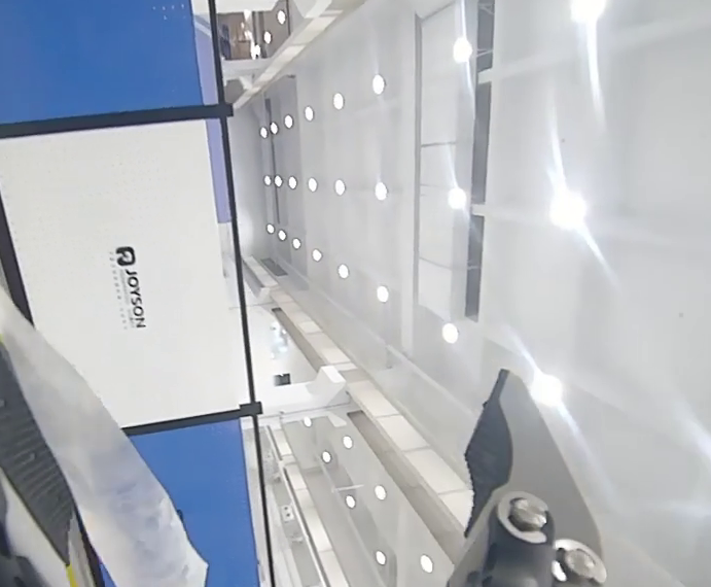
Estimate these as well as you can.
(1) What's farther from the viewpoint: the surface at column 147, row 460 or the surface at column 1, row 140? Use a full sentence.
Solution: Of the surface at column 147, row 460 and the surface at column 1, row 140, the one farther from the camera is the surface at column 147, row 460.
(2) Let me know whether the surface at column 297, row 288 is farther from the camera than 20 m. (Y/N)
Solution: N.
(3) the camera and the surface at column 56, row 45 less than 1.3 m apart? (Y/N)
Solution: N.
